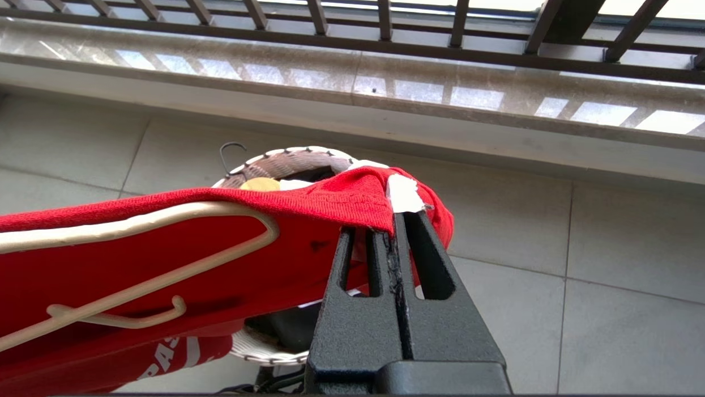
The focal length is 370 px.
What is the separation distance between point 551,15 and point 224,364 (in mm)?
984

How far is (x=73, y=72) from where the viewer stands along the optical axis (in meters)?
0.966

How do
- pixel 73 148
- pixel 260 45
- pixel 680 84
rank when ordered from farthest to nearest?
pixel 73 148 > pixel 260 45 > pixel 680 84

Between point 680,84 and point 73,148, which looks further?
point 73,148

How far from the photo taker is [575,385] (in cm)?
78.0

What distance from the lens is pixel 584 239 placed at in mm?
856

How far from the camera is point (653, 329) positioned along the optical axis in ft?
2.580

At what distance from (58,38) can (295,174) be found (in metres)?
0.752

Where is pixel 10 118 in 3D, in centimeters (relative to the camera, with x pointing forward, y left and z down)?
(121.8, 114.0, -26.7)

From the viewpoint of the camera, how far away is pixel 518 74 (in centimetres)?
70.4

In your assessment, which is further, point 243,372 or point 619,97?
point 243,372

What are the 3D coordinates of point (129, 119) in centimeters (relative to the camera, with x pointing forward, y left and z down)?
(114.4, 69.5, -24.7)

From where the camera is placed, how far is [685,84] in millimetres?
650

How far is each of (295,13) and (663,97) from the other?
2.306 feet

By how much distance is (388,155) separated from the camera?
1.000m

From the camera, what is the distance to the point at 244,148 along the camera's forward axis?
1062 millimetres

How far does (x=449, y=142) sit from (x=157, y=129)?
865 mm
